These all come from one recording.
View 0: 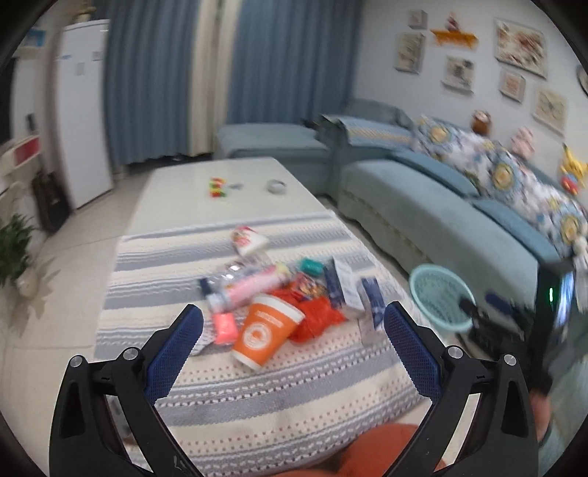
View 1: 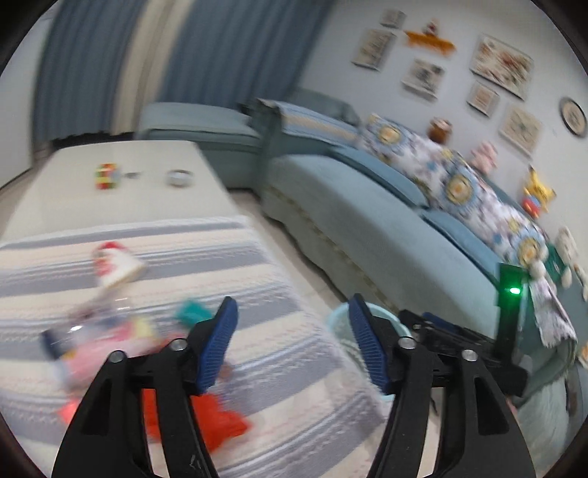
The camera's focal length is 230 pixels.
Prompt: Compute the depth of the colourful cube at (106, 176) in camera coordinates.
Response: 42.3 cm

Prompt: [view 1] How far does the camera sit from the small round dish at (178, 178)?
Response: 56.1 cm

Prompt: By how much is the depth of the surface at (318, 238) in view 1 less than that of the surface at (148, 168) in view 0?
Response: 96.4 cm

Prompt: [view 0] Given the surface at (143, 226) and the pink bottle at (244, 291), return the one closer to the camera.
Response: the pink bottle at (244, 291)

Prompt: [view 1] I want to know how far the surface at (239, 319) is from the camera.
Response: 32.7 cm

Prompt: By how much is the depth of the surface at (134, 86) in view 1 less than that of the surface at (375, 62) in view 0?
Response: 63.3 cm

